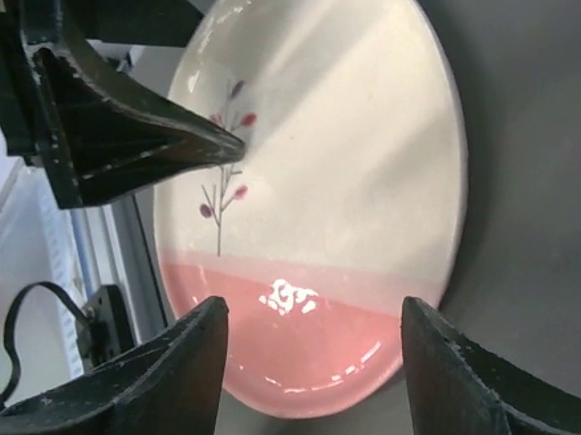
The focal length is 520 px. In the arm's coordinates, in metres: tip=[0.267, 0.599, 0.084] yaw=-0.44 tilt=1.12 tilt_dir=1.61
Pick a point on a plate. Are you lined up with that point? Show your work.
Plate: pixel (315, 60)
Going straight down, the gripper lands at: (427, 298)
Offset right in the image ~ -0.054 m
Offset up in the image ~ 0.102 m
Image right, in the arm's axes = (cos(yaw), sin(yaw)) = (cos(-0.44), sin(-0.44)) = (0.905, -0.426)
Image up, in the arm's axes = (-sin(yaw), cos(yaw)) = (0.426, 0.905)
Move = offset right * image right + offset up * image up = -0.054 * (0.905, -0.426) + 0.102 * (0.426, 0.905) = (-0.005, 0.115) m
Goal = tip + move = (0.267, 0.599) + (-0.005, 0.115) = (0.262, 0.714) m
Length of the move = sqrt((-0.005)**2 + 0.115**2) = 0.115 m
Lined up (within 0.02 m)? 0.115 >= 0.02, so no
